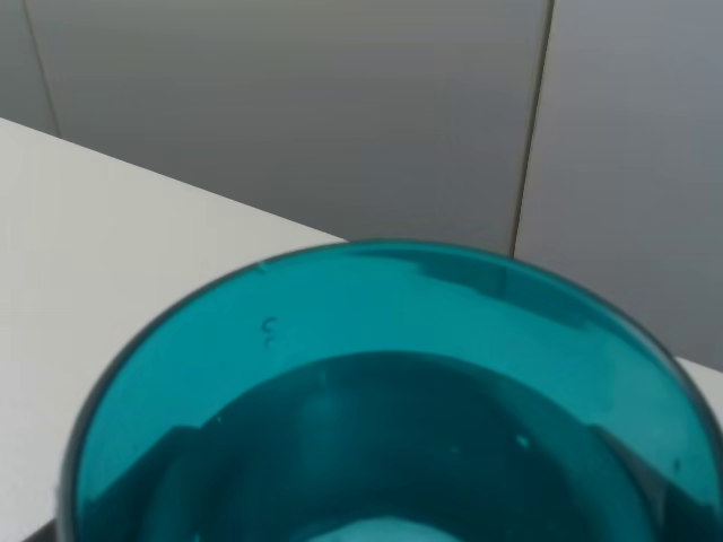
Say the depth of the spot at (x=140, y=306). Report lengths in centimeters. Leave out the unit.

26.3

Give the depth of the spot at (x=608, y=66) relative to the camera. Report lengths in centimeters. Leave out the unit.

34.1

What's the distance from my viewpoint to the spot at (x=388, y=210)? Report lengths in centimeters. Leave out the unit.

45.6

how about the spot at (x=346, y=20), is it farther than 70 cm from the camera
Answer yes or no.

No.

